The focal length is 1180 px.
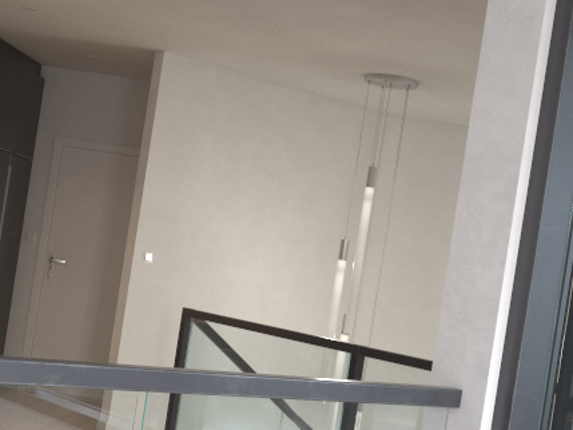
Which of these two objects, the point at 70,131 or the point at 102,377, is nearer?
the point at 102,377

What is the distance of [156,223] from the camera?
8.32 metres

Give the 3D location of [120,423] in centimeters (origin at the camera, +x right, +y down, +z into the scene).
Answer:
(-35, 44, 250)

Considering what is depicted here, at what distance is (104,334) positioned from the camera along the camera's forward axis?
9.80 m

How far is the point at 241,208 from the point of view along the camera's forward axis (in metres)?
8.80

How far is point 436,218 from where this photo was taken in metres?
9.67

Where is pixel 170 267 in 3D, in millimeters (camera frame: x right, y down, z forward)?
(-827, 377, 8420)

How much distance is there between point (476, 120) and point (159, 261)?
208 inches

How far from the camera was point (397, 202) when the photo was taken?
9.70 m

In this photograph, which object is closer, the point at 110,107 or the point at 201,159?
the point at 201,159

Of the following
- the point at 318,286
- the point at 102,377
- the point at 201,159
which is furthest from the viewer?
the point at 318,286

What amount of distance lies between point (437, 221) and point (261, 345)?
3.26 meters

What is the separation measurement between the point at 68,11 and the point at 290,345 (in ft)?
8.24

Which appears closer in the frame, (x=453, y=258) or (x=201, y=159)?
(x=453, y=258)

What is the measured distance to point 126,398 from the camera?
2504 millimetres

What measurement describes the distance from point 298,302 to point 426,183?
148 centimetres

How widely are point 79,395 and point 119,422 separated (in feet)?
0.40

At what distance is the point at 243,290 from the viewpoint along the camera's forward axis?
29.1ft

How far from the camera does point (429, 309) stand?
31.6ft

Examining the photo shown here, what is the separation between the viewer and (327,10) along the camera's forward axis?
6.20 meters

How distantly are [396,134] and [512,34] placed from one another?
6.50m

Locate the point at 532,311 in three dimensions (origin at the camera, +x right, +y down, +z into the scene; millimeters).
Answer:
(652, 257, 3130)

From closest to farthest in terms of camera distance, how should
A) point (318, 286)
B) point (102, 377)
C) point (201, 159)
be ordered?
1. point (102, 377)
2. point (201, 159)
3. point (318, 286)
